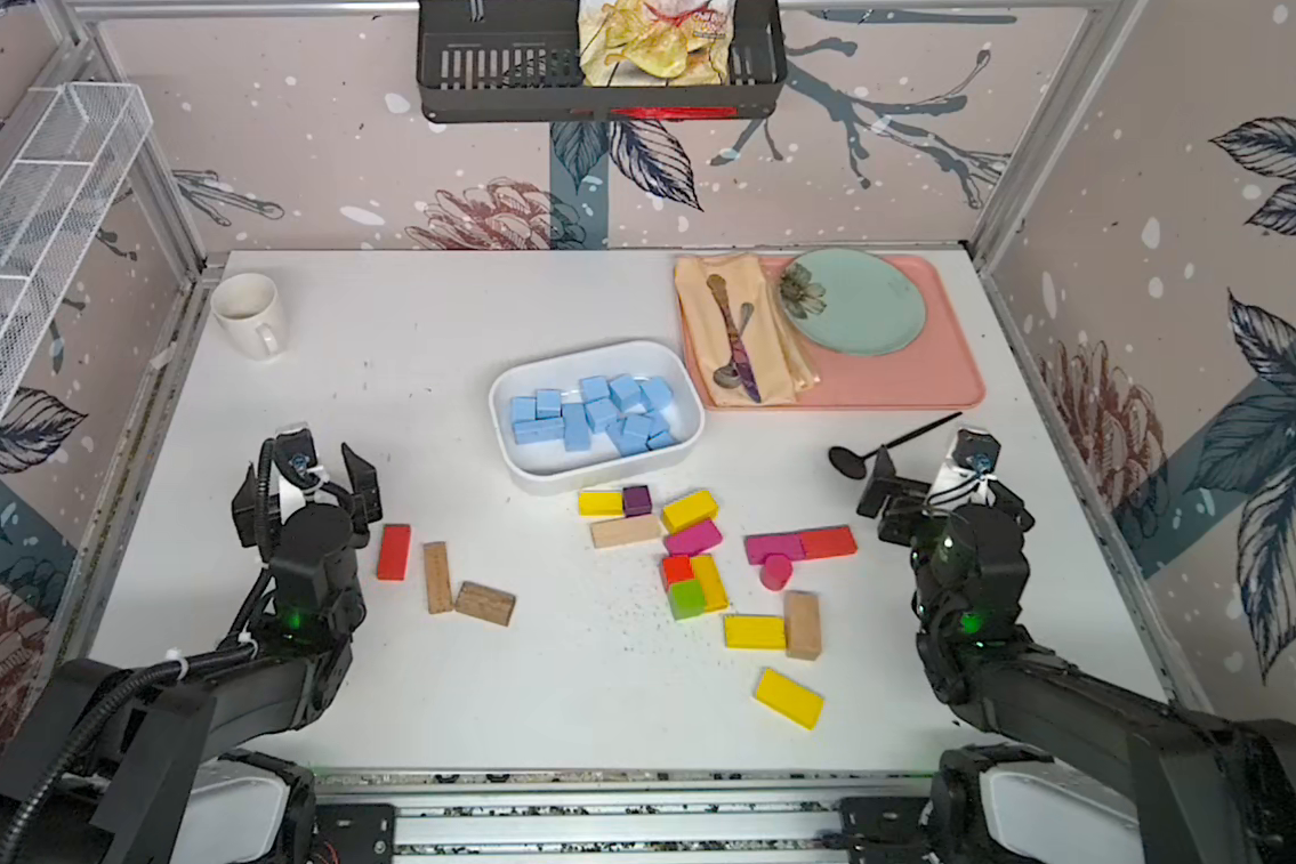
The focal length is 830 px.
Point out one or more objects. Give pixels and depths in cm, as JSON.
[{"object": "white ceramic mug", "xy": [243, 303], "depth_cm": 107.5}, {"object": "red block", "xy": [830, 541], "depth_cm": 92.2}, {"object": "green block", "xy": [687, 596], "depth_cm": 88.6}, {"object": "green ceramic plate", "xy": [854, 303], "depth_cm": 115.0}, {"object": "wooden block", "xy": [803, 608], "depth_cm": 86.8}]
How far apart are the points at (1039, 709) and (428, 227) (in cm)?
93.5
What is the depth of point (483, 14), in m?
0.935
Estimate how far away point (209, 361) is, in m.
1.118
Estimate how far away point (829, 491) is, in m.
0.982
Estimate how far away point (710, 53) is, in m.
0.891
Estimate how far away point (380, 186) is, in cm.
118.8
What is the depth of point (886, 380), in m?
1.070
